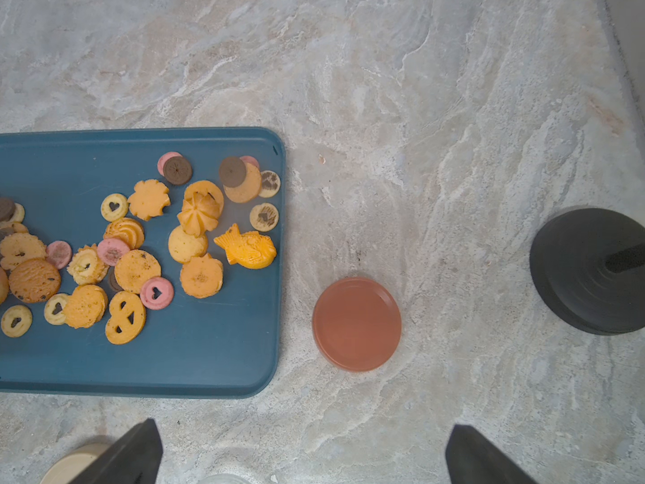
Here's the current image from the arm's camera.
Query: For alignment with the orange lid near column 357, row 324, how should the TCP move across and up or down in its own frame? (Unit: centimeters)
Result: Move 5 centimeters to the right and 8 centimeters down.
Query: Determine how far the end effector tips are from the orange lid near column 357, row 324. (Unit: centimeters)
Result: 19 centimeters in a straight line.
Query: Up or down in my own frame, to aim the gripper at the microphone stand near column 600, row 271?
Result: You'd move down.
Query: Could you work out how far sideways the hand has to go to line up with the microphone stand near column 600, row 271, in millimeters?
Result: Probably 275 millimeters to the right.
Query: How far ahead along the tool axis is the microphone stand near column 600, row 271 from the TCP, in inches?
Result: 7 inches in the pointing direction.
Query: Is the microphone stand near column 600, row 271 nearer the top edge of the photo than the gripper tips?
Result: Yes.
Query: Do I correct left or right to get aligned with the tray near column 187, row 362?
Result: I'd say left.
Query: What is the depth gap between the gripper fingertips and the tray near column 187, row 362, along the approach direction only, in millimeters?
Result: Something like 162 millimeters.
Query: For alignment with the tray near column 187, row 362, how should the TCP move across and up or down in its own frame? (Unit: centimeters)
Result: To line the gripper up with the tray near column 187, row 362 in its own frame, it should move 11 centimeters to the left and 12 centimeters down.
